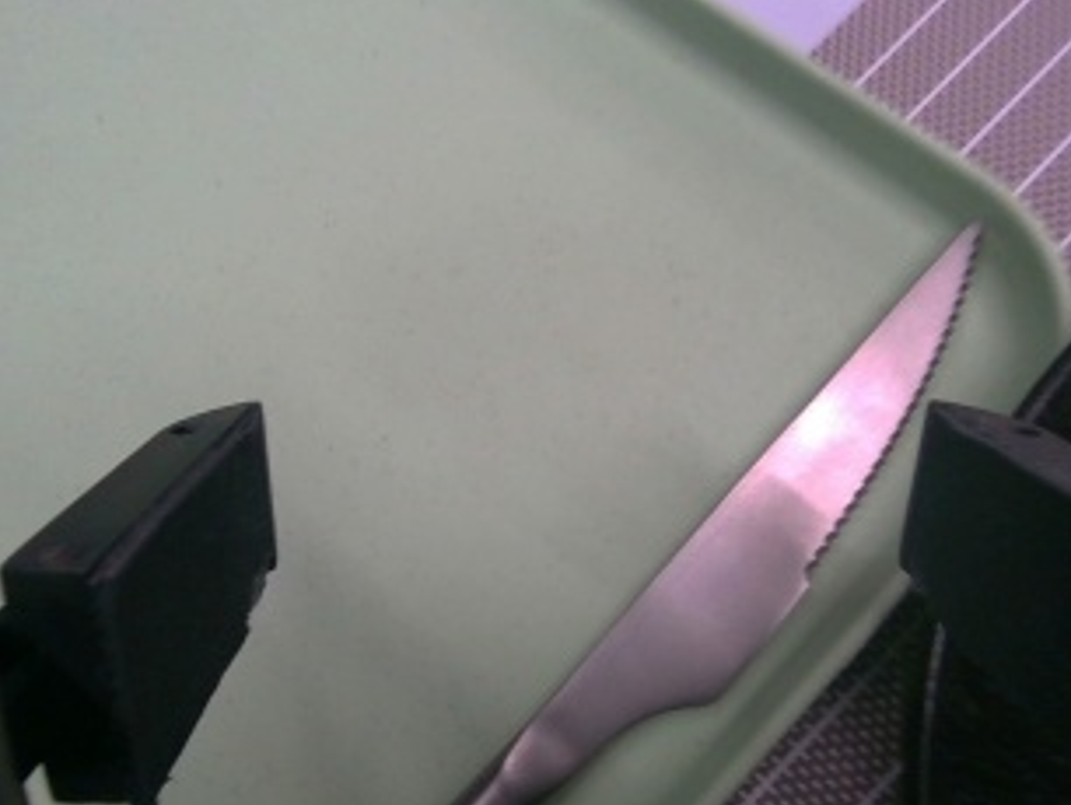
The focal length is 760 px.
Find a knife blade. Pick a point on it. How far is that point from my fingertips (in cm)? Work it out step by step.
Where the fingertips would meet: pixel (577, 439), depth: about 11.2 cm
Knife blade: pixel (775, 516), depth: about 13.5 cm
Forward = object depth - fingertip depth = 13.5 - 11.2 = 2.3 cm
Right of the fingertips: about 3.7 cm
Down from the fingertips: about 1.5 cm
Distance = sqrt(forward^2 + right^2 + down^2) = sqrt(2.3^2 + 3.7^2 + 1.5^2) = 4.6 cm
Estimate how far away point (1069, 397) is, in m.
0.12
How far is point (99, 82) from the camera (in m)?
0.18
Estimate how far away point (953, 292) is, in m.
0.14
